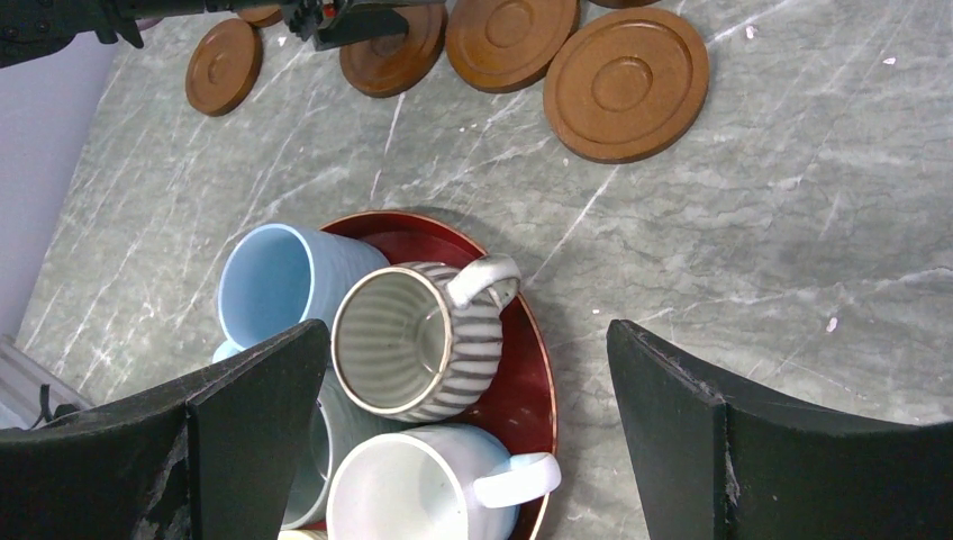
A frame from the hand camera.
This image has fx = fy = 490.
**How long is a straight line from the fingertips to the coaster at (626,79)? Tell me briefly.**
Around 10.1 inches to the coaster at (626,79).

**Give the along-axis distance from the fingertip plane to the ribbed grey-white mug at (418,329). Answer in a sentence.**
The ribbed grey-white mug at (418,329) is 4.2 inches ahead.

**Nearest to the fingers out of the light blue mug at (296,267) and the red tray at (514,411)? Answer in a sentence.**
It's the red tray that's closer.

**Does the ribbed grey-white mug at (418,329) appear on the left or right relative to the tool tip? Tell me briefly.**
left

